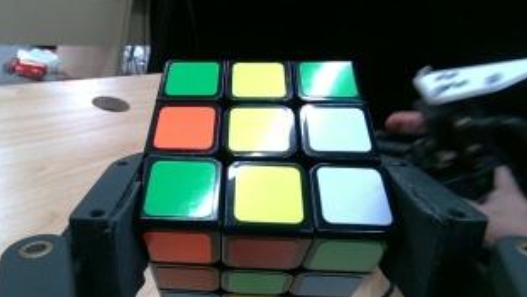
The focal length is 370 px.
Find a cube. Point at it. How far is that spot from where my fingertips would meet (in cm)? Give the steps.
Where the fingertips would meet: at (252, 179), depth ≈ 11.2 cm
Cube: at (266, 129), depth ≈ 9.8 cm
Ahead = object depth - fingertip depth = 9.8 - 11.2 = -1.4 cm
Right of the fingertips ≈ 0.3 cm
Down from the fingertips ≈ -1.3 cm
Total distance = √(ahead² + right² + down²) = √((-1.4)² + 0.3² + (-1.3)²) = 1.9 cm
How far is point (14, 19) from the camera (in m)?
1.443
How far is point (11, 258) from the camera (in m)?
0.067
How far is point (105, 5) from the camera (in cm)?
171.5
